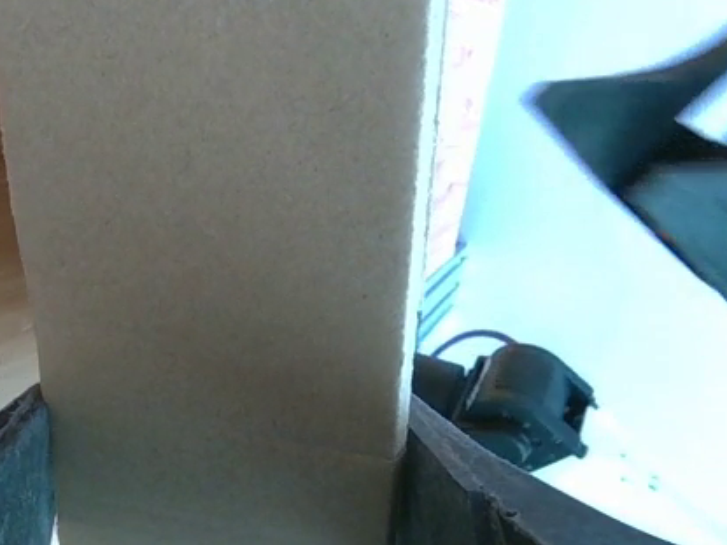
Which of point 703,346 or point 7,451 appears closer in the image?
point 7,451

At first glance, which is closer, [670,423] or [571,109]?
[571,109]

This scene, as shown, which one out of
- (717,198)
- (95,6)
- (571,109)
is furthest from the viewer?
(571,109)

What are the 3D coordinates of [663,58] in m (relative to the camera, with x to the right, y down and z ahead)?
(0.273, -0.198, 0.770)

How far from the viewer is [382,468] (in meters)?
0.104

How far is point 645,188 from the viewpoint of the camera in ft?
1.107

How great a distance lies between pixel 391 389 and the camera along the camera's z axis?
0.104 metres

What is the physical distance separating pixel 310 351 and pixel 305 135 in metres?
0.029

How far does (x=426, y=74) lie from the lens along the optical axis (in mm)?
89

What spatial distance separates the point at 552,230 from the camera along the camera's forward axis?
84.9 centimetres

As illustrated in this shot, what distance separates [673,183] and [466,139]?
1.380 feet

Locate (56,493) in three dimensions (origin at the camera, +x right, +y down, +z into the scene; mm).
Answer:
(-40, 29, 94)

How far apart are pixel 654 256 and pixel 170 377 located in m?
0.783

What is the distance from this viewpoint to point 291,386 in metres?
0.105

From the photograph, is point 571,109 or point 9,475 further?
point 571,109

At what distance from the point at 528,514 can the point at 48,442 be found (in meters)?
0.068

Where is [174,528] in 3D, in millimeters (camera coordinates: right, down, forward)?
(-30, 41, 116)

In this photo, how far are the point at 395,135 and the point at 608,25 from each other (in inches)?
29.71

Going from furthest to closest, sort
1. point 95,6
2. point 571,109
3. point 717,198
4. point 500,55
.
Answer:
1. point 500,55
2. point 571,109
3. point 717,198
4. point 95,6

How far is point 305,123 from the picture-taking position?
0.299ft

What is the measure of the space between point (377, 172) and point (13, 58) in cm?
4.7

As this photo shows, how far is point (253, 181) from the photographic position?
0.094m

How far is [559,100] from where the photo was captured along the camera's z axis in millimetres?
399
